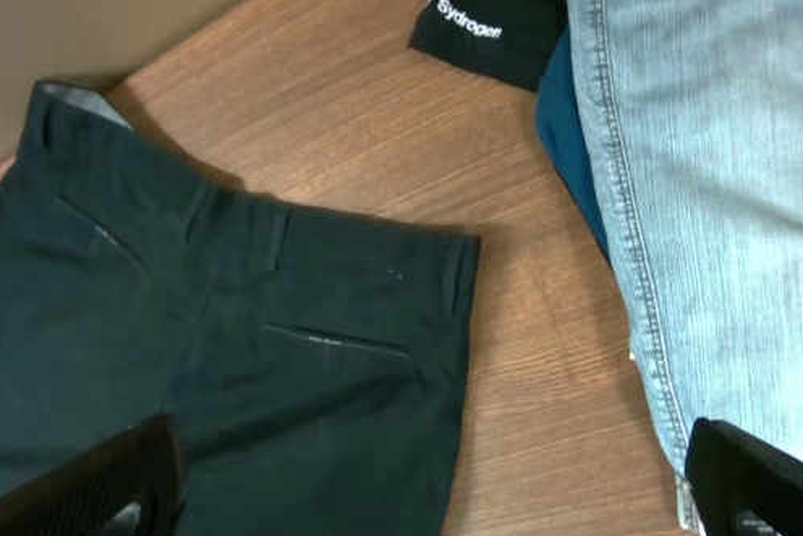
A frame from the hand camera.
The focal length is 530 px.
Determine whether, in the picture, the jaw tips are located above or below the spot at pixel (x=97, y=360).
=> Below
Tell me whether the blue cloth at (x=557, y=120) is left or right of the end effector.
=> Right
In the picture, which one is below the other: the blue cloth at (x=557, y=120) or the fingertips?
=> The fingertips
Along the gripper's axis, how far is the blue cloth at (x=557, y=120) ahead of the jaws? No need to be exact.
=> 26 cm
